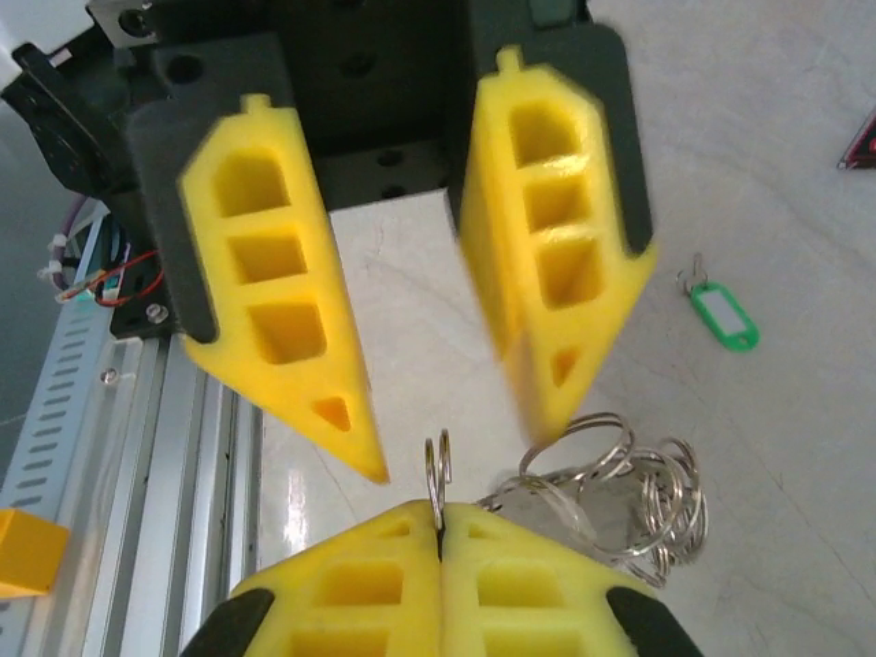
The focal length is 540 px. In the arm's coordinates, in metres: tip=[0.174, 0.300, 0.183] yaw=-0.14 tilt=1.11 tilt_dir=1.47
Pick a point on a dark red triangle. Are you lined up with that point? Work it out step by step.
Dark red triangle: at (853, 158)
Going straight down, the gripper lands at: (478, 652)
Offset right in the picture ≈ 0.266 m
Offset up in the picture ≈ 0.276 m
Picture right, in the arm's axes = (cos(yaw), sin(yaw)) = (cos(-0.14), sin(-0.14)) = (0.990, -0.140)
Picture up, in the arm's axes = (-sin(yaw), cos(yaw)) = (0.140, 0.990)
Move = offset right * picture right + offset up * picture up = 0.266 * (0.990, -0.140) + 0.276 * (0.140, 0.990) = (0.302, 0.236) m
Target = tip + move = (0.174, 0.300) + (0.302, 0.236) = (0.476, 0.536) m
Distance to move = sqrt(0.302^2 + 0.236^2) = 0.383 m
Lined up (within 0.02 m)? 0.383 >= 0.02, so no
